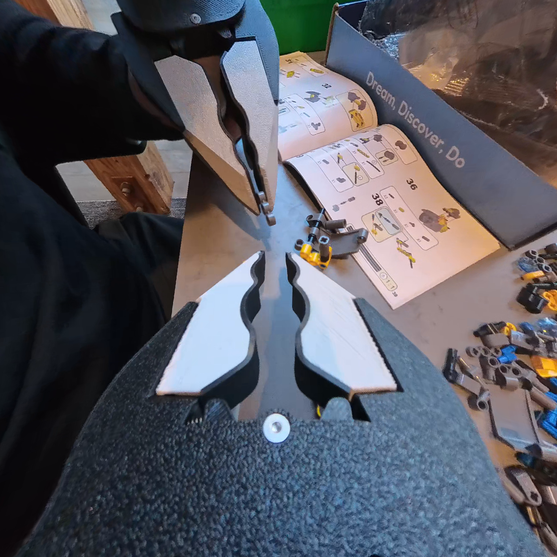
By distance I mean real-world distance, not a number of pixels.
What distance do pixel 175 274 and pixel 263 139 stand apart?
0.737ft

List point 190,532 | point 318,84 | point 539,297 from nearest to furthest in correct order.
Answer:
1. point 190,532
2. point 539,297
3. point 318,84

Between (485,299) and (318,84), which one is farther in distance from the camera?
(318,84)

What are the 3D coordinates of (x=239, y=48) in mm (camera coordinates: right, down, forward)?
(-24, -140, 142)

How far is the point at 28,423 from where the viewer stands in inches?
5.42

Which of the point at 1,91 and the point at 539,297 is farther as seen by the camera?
the point at 1,91

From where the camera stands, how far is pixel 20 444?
13.5 centimetres

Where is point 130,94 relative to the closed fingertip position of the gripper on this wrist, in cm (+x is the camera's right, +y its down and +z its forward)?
(-13.9, -15.9, 6.7)

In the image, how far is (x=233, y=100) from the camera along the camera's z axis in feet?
0.47

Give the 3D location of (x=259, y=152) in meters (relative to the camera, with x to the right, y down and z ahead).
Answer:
(-0.012, -0.077, 0.144)

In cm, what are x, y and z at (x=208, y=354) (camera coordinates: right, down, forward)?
(-2.2, 2.4, 7.3)

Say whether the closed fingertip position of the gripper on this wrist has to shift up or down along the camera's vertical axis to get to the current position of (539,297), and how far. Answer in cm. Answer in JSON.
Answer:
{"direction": "down", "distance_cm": 2.9}

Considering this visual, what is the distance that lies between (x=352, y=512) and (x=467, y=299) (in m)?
0.21

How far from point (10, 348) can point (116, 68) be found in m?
0.24

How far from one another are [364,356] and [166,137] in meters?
0.29

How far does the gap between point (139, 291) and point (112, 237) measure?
119 millimetres

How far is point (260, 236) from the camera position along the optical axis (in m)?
0.21

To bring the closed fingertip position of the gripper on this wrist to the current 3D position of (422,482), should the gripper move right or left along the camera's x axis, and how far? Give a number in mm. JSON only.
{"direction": "right", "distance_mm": 27}

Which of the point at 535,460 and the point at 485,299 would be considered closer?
the point at 535,460

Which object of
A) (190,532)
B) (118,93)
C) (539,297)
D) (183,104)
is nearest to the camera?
(190,532)

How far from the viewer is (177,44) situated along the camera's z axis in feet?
0.45

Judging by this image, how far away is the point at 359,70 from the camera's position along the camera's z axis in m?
0.27

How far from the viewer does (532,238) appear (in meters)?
0.19

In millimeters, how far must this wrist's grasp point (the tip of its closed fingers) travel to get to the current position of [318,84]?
261

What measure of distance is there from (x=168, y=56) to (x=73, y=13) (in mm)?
774

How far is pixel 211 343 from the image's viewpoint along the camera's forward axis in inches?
3.01

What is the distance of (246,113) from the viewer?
5.62 inches
